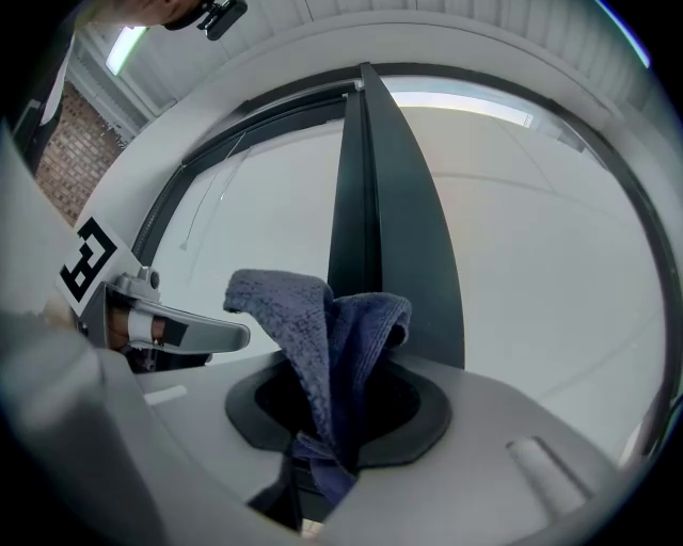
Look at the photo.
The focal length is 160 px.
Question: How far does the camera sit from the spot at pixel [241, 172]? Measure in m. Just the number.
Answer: 0.425

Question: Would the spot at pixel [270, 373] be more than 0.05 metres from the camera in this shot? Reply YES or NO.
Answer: YES

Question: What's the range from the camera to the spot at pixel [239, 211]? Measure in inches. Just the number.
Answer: 13.6

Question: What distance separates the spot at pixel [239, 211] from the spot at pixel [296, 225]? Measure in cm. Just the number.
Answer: 18.8

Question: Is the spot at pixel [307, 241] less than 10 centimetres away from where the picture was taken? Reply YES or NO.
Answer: NO

